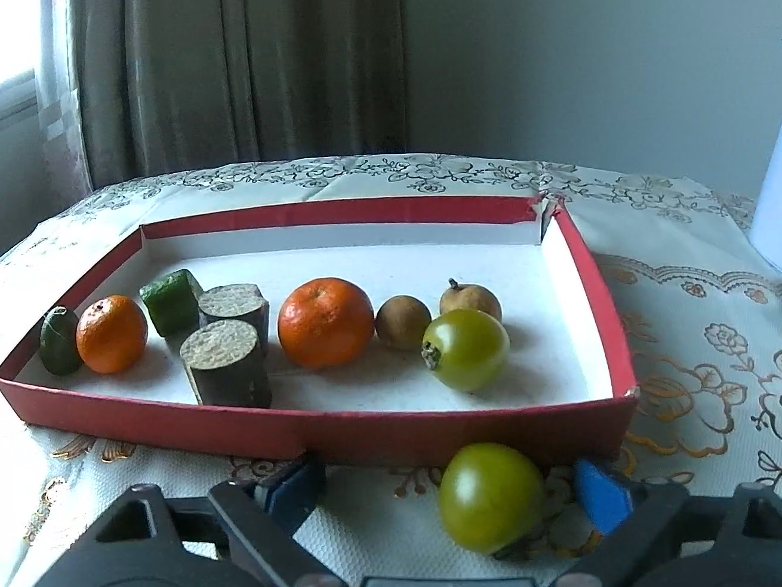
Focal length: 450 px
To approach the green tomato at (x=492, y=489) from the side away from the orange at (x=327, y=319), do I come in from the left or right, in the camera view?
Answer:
Right
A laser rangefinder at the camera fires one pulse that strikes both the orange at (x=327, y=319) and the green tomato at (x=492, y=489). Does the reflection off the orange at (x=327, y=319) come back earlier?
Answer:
No
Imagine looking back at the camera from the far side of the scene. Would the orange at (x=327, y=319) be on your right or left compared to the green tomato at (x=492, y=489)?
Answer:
Right
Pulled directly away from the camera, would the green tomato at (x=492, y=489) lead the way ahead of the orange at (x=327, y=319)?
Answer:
No
